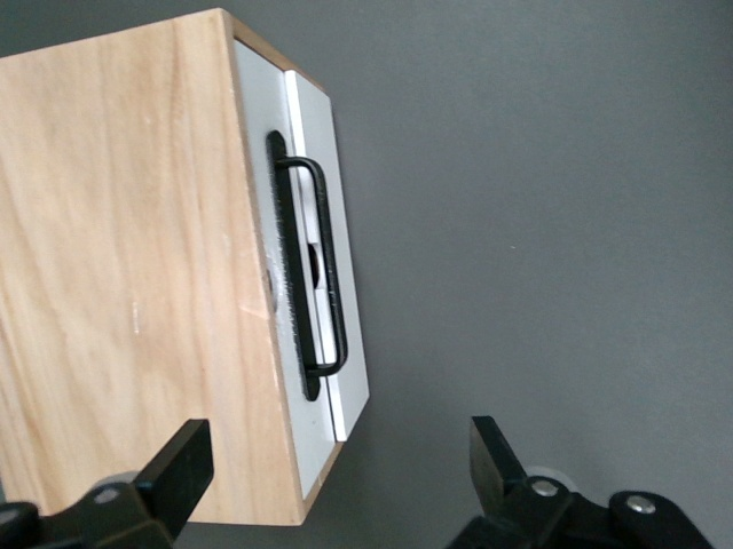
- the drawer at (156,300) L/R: left
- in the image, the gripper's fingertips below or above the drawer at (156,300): below
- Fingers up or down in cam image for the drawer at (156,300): up
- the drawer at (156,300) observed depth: 303 mm
